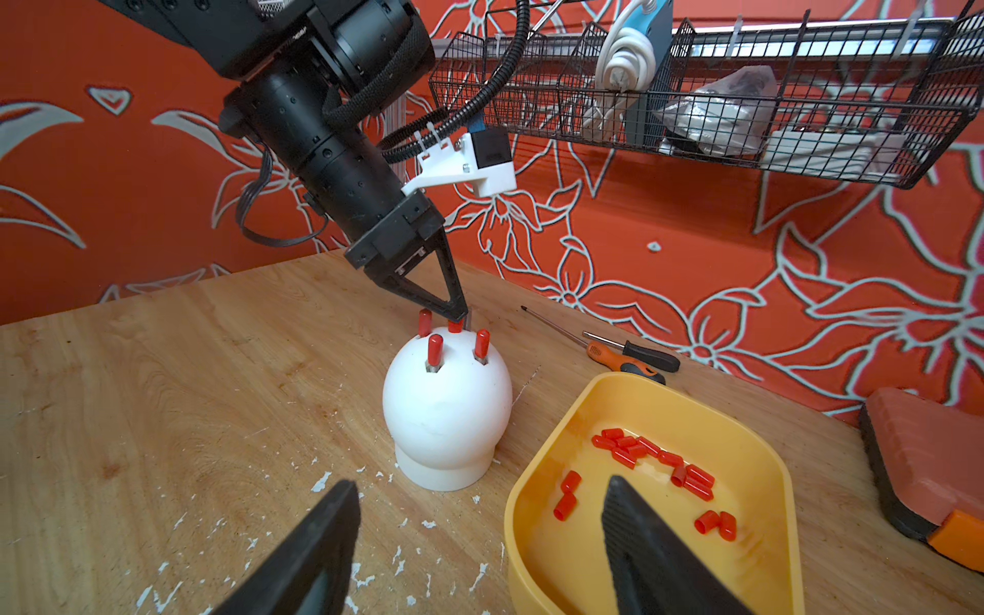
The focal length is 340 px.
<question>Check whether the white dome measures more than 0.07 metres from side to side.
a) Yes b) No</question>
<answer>a) Yes</answer>
